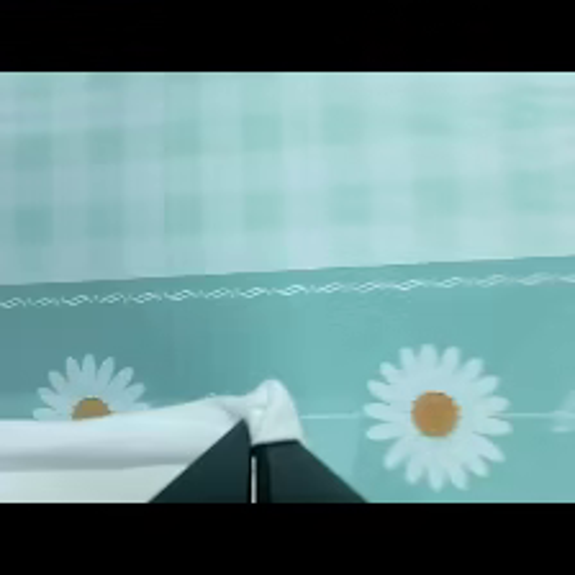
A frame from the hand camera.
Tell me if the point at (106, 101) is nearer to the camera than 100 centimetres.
yes
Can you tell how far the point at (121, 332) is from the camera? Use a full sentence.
The camera sees the point at (121, 332) at a depth of 55.9 centimetres.
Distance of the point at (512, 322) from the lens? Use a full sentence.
The point at (512, 322) sits 50.5 centimetres from the camera.
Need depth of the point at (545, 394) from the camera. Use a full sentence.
In this image, the depth of the point at (545, 394) is roughly 49.3 centimetres.
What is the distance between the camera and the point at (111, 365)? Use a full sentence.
In this image, the depth of the point at (111, 365) is roughly 55.6 centimetres.
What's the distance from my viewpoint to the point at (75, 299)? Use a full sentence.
The range from the camera to the point at (75, 299) is 57.1 centimetres.
